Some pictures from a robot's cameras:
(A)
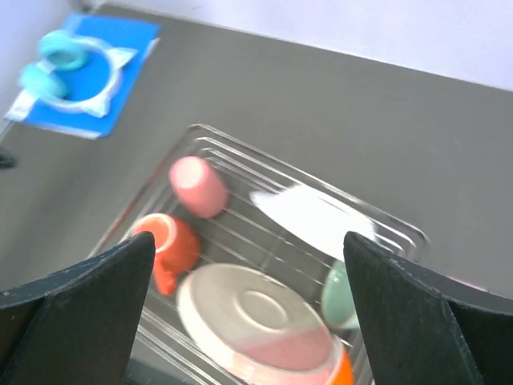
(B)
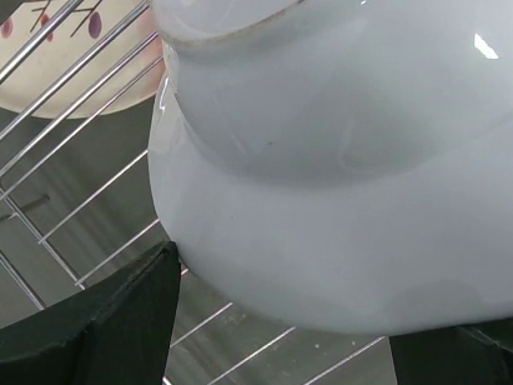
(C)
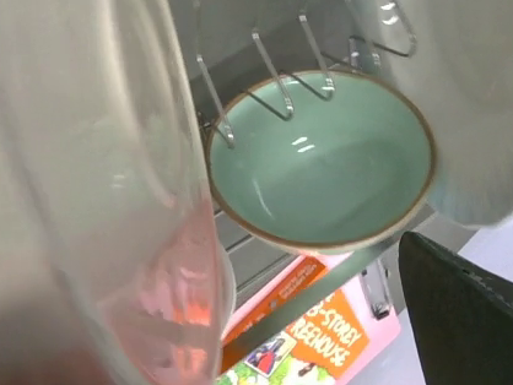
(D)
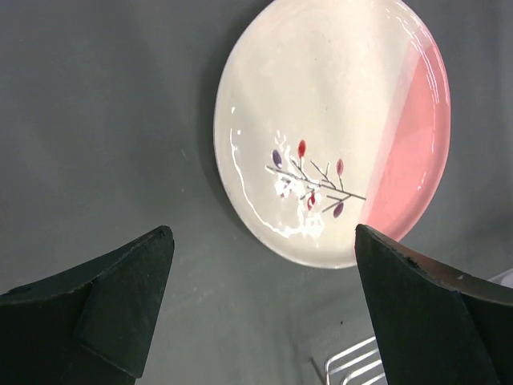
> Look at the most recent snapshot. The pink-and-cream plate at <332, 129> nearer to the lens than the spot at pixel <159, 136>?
nope
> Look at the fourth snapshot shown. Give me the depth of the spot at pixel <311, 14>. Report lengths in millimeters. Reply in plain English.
The camera is separated from the spot at pixel <311, 14> by 210 mm.
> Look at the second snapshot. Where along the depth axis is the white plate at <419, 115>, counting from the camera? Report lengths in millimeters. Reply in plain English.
The z-distance from the camera to the white plate at <419, 115> is 85 mm.
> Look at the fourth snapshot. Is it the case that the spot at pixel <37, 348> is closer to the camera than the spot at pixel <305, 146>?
yep
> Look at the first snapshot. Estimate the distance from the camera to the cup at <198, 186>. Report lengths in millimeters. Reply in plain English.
Along the camera's viewing axis, the cup at <198, 186> is 450 mm out.
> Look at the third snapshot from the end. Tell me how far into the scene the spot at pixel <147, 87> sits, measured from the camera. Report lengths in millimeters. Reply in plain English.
The spot at pixel <147, 87> lies at roughly 257 mm from the camera.
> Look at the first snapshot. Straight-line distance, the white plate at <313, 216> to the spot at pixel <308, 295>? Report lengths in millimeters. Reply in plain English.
The real-world distance between the white plate at <313, 216> and the spot at pixel <308, 295> is approximately 200 mm.
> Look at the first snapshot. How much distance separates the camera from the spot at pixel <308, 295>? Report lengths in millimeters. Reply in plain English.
The estimated depth of the spot at pixel <308, 295> from the camera is 509 mm.
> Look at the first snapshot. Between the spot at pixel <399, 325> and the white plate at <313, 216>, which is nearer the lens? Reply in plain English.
From the camera's viewpoint, the closer of the white plate at <313, 216> and the spot at pixel <399, 325> is the spot at pixel <399, 325>.
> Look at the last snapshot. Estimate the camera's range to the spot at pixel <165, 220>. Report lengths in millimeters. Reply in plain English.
The camera is separated from the spot at pixel <165, 220> by 203 mm.
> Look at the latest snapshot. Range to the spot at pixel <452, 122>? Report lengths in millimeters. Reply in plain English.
The depth of the spot at pixel <452, 122> is 287 mm.
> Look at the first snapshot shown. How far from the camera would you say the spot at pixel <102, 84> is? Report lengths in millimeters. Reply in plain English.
Seen from the camera, the spot at pixel <102, 84> lies at a depth of 686 mm.
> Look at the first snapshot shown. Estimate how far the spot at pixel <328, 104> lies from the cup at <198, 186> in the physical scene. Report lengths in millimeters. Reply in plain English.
The 3D distance between the cup at <198, 186> and the spot at pixel <328, 104> comes to 348 mm.
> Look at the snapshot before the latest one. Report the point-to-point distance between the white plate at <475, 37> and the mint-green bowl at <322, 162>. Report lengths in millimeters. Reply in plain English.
The vector from the white plate at <475, 37> to the mint-green bowl at <322, 162> has a length of 110 mm.
